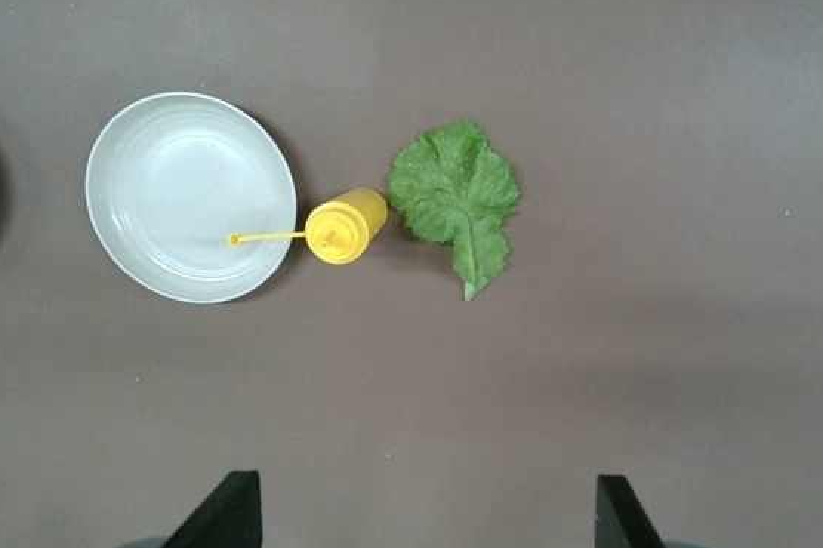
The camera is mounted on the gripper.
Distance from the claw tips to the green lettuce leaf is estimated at 0.414 m.
